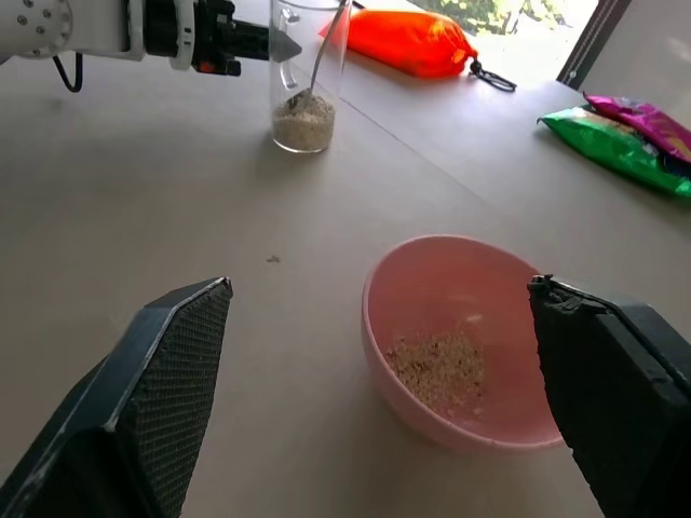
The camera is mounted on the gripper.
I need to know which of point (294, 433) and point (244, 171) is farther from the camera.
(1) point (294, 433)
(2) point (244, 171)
(2)

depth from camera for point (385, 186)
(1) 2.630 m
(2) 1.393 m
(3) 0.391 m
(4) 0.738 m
(3)

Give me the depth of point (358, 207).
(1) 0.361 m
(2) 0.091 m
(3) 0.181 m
(1)

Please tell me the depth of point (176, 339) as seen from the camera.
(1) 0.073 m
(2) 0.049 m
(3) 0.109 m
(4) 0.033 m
(1)

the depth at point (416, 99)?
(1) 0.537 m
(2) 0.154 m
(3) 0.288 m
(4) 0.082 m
(1)

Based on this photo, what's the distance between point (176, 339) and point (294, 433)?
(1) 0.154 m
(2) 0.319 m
(1)

